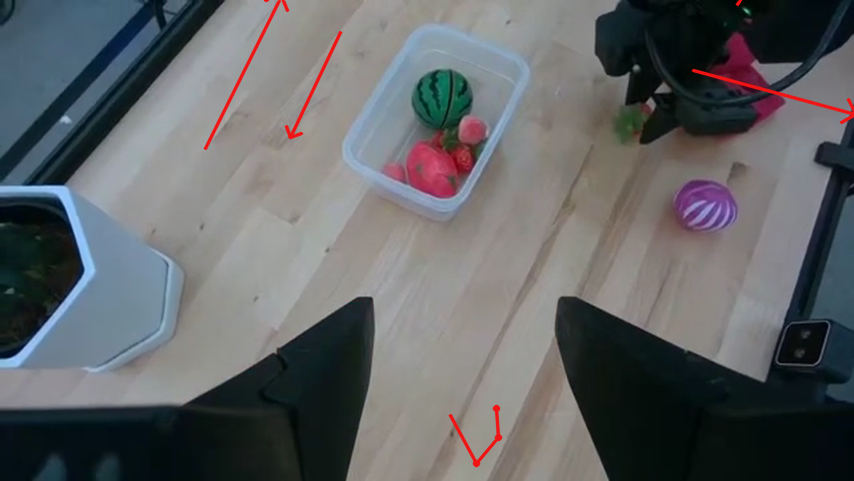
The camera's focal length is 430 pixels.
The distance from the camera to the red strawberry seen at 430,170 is 16.0 inches.
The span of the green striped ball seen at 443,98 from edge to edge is 2.2 inches.
